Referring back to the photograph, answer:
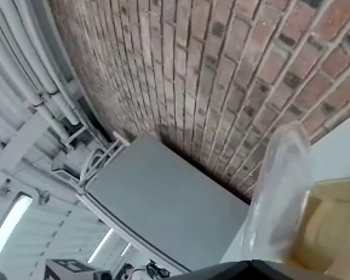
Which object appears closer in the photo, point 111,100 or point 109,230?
point 111,100

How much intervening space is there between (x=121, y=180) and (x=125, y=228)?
0.267m

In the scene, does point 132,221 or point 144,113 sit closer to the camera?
point 132,221

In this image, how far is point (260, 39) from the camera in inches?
15.33

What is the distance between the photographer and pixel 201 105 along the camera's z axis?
0.752 m

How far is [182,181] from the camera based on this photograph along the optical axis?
3.515 ft

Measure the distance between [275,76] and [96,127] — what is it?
8.401ft

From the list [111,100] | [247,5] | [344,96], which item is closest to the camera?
[344,96]

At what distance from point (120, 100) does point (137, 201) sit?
737 millimetres

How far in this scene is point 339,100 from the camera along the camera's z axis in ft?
1.013

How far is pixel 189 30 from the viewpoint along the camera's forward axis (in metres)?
0.540

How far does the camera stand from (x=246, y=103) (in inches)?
22.19

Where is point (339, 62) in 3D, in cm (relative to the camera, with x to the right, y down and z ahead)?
(31.3, -18.3, 26.8)

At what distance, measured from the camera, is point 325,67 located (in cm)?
30.1

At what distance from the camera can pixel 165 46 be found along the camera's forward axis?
0.671 metres

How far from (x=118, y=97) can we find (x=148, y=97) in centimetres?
44.4

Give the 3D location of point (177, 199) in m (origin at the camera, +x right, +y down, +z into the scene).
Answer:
(0.001, 0.325, 1.020)
